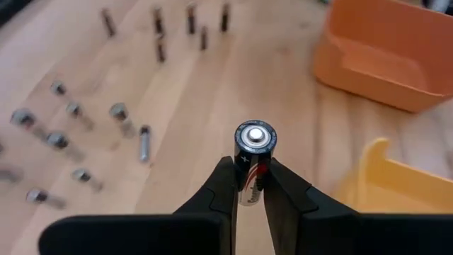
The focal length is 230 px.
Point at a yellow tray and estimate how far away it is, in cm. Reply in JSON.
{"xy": [387, 188], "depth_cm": 26.8}
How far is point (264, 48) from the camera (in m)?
0.378
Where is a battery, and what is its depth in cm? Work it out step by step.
Pixel: (255, 134)
Endpoints: (234, 162), (269, 162)
Apparent size = 269 − 234 = 35 px
Physical size ≈ 1.3 cm
Distance from the camera = focal length × physical size ÷ apparent size = 230 × 1.3 ÷ 35 = 8.5 cm
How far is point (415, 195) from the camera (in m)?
0.264
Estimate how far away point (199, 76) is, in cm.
33.5
